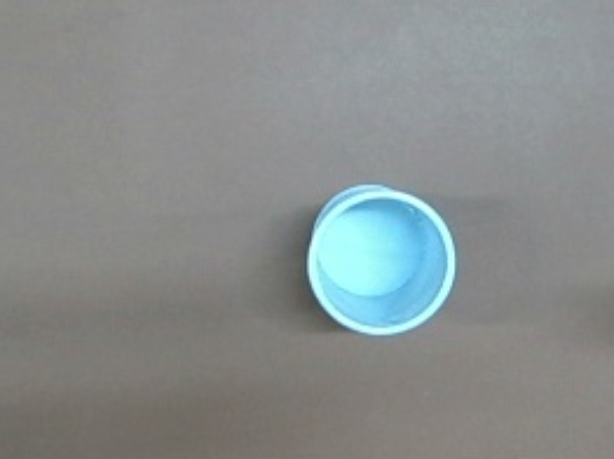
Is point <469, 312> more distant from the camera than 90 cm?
No.

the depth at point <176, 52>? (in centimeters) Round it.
Approximately 64 cm.

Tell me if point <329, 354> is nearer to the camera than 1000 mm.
Yes.

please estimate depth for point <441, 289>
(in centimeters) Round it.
Approximately 56 cm.

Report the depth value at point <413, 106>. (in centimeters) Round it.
Approximately 64 cm.

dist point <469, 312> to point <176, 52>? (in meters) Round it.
Approximately 0.28 m.

